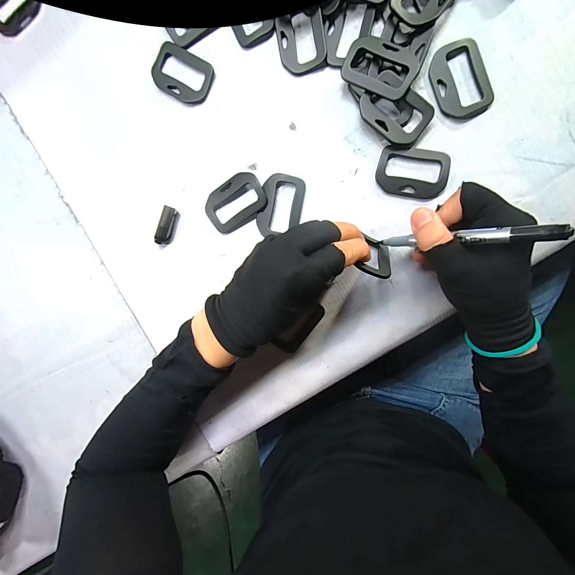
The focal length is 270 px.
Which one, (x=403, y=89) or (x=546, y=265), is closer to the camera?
(x=403, y=89)

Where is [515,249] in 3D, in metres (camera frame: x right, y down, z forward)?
(0.153, -0.026, 0.183)

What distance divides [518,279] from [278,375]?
0.216m

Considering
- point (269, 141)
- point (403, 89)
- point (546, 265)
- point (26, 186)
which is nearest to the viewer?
point (403, 89)

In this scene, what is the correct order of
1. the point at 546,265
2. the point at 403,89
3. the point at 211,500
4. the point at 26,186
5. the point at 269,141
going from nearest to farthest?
the point at 403,89, the point at 269,141, the point at 26,186, the point at 546,265, the point at 211,500

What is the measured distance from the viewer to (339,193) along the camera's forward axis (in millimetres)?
258

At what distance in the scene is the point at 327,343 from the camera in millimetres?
271

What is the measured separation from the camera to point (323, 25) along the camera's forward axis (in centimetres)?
24.2

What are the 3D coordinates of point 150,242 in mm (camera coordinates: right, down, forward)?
(-145, -48, 286)

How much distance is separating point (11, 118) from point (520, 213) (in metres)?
0.490

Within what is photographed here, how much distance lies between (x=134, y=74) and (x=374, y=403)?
47.9cm

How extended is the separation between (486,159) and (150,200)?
321 millimetres

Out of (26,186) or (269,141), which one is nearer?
(269,141)

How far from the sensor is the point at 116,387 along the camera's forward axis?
305 millimetres

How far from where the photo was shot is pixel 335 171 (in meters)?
0.256

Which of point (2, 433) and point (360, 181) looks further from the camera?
point (2, 433)

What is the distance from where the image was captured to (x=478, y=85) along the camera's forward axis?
23.1 cm

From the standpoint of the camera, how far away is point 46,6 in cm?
28.2

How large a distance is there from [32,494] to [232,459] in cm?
96.4

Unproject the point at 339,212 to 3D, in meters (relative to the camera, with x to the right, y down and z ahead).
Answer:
(0.050, -0.072, 0.260)

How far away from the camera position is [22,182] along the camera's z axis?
302 millimetres

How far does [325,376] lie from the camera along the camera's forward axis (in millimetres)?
275

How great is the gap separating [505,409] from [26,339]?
0.505 m
